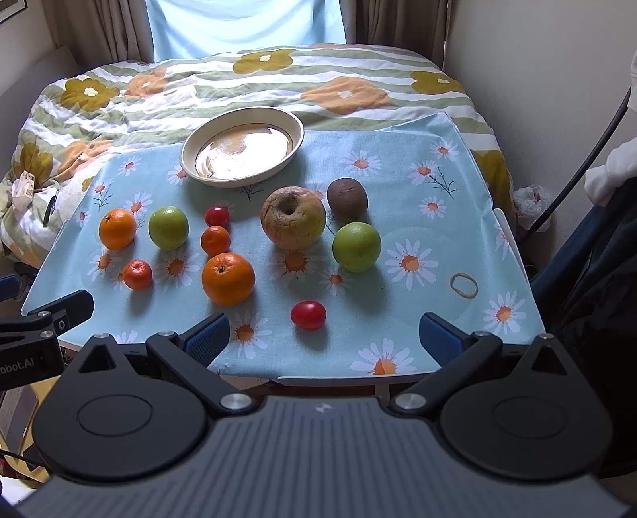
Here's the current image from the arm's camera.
Operator: Which is more likely to get stuck when fed through a small hole, the wrinkled brownish apple @ (293,212) or the small red tomato @ (308,315)?
Robot: The wrinkled brownish apple.
Operator: If the picture were flipped upside down, would the wrinkled brownish apple @ (293,212) be above the small red tomato @ (308,315)?
Robot: No.
